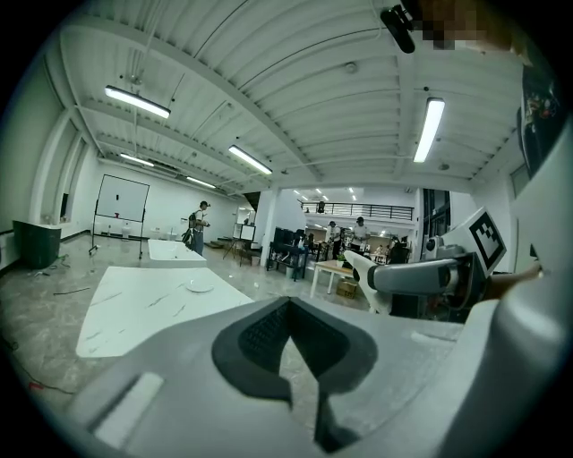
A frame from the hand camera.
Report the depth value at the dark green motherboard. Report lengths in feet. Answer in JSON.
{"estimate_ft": null}
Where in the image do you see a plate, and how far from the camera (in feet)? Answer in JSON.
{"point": [199, 286], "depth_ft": 2.1}
